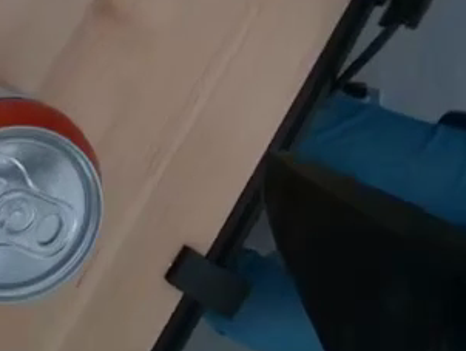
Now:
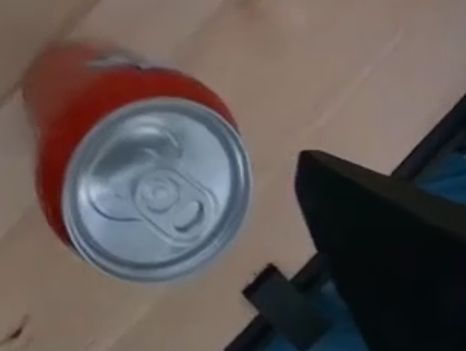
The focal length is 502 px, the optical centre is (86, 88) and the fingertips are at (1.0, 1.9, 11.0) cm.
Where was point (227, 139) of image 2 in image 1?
[71, 153]
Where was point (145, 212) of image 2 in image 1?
[7, 235]
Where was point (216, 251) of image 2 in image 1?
[83, 255]
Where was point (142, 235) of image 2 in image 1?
[11, 257]
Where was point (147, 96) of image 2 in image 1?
out of view
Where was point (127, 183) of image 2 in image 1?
out of view
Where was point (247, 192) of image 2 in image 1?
[99, 197]
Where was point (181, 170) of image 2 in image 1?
[31, 190]
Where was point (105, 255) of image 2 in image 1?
out of view
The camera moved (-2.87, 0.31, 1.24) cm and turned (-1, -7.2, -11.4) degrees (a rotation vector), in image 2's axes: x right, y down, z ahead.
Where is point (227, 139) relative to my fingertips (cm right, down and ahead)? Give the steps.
In image 1: (71, 153)
Lens distortion: small
Corrected for the turn = (71, 153) rotated by (1, 7.2, 11.4) degrees = (122, 146)
Disparity in x = 122 - 227 = -105 px
Pixels from centre = 122 - 86 = 36 px
Depth = (focal length * move right - pixels from centre * move ahead) / disparity = (502 * (-2.87) - 36 * 1.24) / (-105) = (-1440.74 - 44.64) / (-105) = -1485.38 / (-105) = 14.1 cm
Right of the camera = (x - centre x) * depth / focal length = (227 - 86) * 14.1 / 502 = 4.0 cm
Down from the camera = (y - centre y) * depth / focal length = (139 - 88) * 14.1 / 502 = 1.4 cm
From the fingertips = (right, down, depth) - fingertips = (4.0, 1.4, 14.1) - (1.0, 1.9, 11.0) = (3.0, -0.5, 3.1) cm
Is that point where the fingertips would close? no
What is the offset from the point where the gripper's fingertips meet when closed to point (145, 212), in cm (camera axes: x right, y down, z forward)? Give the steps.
In image 1: (7, 235)
Lens distortion: small
Corrected for the turn = (7, 235) rotated by (1, 7.2, 11.4) degrees = (45, 212)
Disparity in x = 45 - 145 = -100 px
Pixels from centre = 45 - 86 = -41 px
Depth = (focal length * move right - pixels from centre * move ahead) / disparity = (502 * (-2.87) - (-41) * 1.24) / (-100) = (-1440.74 - (-50.84)) / (-100) = -1389.9 / (-100) = 13.9 cm
Right of the camera = (x - centre x) * depth / focal length = (145 - 86) * 13.9 / 502 = 1.6 cm
Down from the camera = (y - centre y) * depth / focal length = (212 - 88) * 13.9 / 502 = 3.4 cm
From the fingertips = (right, down, depth) - fingertips = (1.6, 3.4, 13.9) - (1.0, 1.9, 11.0) = (0.6, 1.5, 2.9) cm
Is that point where the fingertips would close? no
